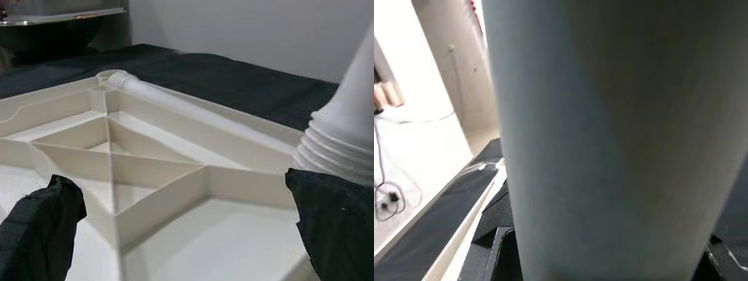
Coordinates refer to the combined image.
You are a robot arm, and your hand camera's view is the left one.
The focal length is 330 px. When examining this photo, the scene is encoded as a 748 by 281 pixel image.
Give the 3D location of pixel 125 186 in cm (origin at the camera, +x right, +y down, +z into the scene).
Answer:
(-5.4, 4.2, 28.9)

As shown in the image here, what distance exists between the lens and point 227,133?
0.359 metres

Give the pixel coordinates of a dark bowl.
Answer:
(42, 29)

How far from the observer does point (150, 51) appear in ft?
2.815

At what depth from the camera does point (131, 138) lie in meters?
0.362

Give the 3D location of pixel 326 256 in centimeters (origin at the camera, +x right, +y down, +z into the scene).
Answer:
(3.5, 2.9, 8.4)

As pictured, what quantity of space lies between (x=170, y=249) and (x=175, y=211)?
4.3cm

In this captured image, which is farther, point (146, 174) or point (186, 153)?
point (186, 153)

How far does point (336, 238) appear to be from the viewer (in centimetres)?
8.0

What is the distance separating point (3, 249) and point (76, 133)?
31.4cm

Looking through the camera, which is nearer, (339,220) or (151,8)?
(339,220)

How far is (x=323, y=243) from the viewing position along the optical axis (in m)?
0.085

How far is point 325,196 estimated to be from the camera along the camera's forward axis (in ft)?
0.286

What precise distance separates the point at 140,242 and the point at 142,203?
27mm

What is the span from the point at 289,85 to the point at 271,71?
0.299 feet

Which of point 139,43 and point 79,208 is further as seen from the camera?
point 139,43

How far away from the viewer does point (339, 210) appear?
0.080m

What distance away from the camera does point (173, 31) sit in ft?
2.953
